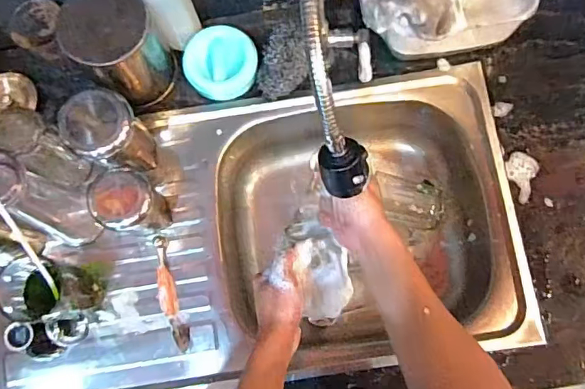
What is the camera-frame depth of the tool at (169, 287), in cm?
63.4
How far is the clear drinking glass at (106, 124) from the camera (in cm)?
62.0
